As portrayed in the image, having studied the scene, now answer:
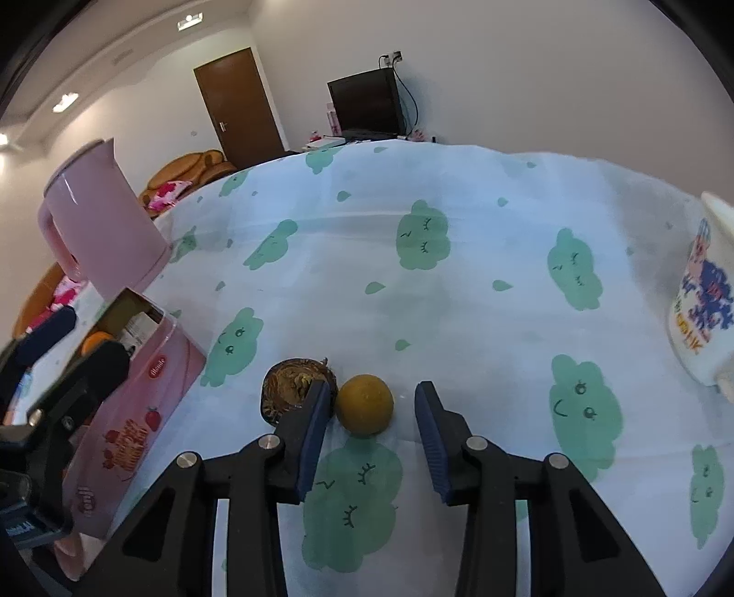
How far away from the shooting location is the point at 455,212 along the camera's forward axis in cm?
20.7

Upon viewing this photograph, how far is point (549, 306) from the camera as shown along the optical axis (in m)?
0.150

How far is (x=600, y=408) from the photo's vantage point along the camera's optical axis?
0.100m

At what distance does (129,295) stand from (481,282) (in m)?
0.315

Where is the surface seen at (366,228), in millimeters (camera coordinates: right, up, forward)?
(-3, 75, 230)

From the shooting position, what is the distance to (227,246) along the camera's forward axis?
0.290m

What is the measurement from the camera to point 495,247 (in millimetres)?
191

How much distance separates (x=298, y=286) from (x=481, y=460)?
176mm

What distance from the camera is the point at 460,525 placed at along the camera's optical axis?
8.7cm

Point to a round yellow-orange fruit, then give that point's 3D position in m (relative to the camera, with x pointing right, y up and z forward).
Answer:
(365, 404), at (-0.002, -0.037, 0.115)

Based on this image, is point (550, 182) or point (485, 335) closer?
point (485, 335)

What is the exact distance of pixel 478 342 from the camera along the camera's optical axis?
14.6cm

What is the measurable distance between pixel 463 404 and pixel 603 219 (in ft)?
0.604

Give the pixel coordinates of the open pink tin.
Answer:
(138,427)

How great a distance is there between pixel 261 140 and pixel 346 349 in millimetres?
4407

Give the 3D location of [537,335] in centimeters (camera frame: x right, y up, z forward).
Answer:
(9.4, -1.0, 13.9)

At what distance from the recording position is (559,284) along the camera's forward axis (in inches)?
6.31

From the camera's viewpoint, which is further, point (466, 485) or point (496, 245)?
point (496, 245)
